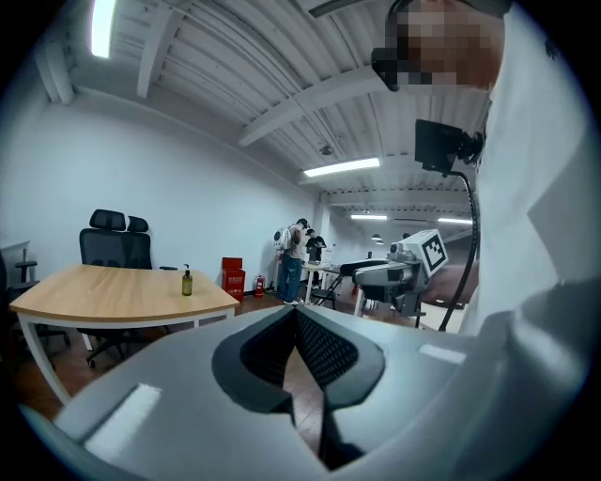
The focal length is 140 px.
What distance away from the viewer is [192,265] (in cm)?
147.5

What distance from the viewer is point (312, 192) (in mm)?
3353

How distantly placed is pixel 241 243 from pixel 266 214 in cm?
65.1

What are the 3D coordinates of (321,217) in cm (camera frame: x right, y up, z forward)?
(55.2, 58.1, 359.4)

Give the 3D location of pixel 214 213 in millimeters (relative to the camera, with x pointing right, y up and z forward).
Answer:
(-1103, 339, 1654)

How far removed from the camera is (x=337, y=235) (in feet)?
16.029

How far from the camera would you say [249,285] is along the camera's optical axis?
2215 mm

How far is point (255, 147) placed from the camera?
76.06 inches

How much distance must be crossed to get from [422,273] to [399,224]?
482.4 centimetres

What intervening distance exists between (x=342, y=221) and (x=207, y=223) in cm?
426.0

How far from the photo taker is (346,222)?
4.833 metres

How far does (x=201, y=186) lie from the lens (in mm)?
1463

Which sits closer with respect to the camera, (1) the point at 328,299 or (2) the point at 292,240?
(1) the point at 328,299

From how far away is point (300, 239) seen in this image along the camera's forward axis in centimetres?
209.5

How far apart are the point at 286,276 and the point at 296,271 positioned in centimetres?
24.2

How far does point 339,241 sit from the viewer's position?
485.5cm

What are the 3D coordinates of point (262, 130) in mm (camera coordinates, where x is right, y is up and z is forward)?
(-453, 1326, 1429)

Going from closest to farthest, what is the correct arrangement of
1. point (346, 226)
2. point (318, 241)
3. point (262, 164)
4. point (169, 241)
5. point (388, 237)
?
point (169, 241)
point (262, 164)
point (318, 241)
point (388, 237)
point (346, 226)

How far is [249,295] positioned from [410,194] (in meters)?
3.896

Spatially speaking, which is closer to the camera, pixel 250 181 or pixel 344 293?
pixel 250 181

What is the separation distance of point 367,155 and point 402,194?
61.49 inches

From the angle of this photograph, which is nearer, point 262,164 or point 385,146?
point 385,146

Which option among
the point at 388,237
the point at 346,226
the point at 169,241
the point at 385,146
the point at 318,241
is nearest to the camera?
the point at 169,241
